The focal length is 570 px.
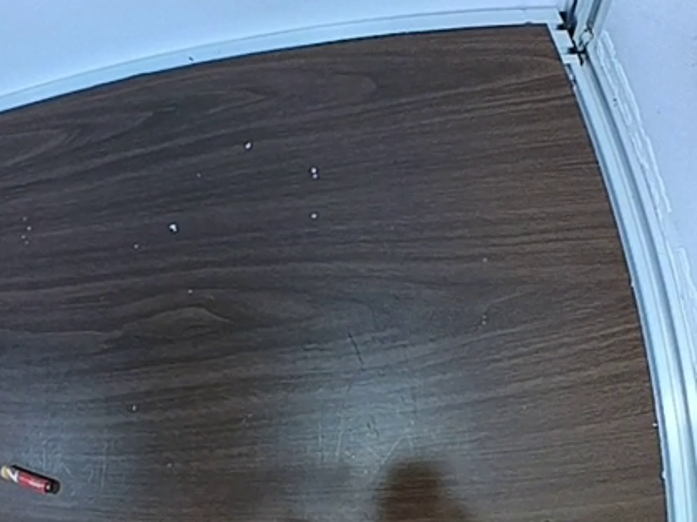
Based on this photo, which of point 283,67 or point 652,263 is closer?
point 652,263

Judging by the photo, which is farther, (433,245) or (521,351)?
(433,245)

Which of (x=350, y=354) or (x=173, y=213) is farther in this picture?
(x=173, y=213)

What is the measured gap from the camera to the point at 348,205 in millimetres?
404

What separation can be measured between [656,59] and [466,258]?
225 mm

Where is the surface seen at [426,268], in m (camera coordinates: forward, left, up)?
(0.382, -0.053, -0.005)

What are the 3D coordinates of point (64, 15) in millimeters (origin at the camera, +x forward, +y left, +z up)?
(417, 243, 218)

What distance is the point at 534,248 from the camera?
15.00 inches

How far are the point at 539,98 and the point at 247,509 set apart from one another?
0.373 metres

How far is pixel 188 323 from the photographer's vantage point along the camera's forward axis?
379 millimetres

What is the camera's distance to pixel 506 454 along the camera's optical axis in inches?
13.10

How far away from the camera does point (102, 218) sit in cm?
41.6

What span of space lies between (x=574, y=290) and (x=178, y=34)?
0.389m

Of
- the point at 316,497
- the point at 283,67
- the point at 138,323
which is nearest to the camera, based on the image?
the point at 316,497

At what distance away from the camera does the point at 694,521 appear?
306 millimetres

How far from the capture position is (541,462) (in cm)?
32.9

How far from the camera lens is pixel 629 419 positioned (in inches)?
13.12

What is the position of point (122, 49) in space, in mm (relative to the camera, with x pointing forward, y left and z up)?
(464, 203, 197)

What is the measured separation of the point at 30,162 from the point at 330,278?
29.5cm

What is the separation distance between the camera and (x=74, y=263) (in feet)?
1.323

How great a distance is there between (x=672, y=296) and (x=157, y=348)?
37.1 cm

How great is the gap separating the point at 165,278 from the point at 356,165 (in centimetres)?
16.3

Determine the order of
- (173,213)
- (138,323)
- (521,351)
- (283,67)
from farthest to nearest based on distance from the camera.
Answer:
1. (283,67)
2. (173,213)
3. (138,323)
4. (521,351)
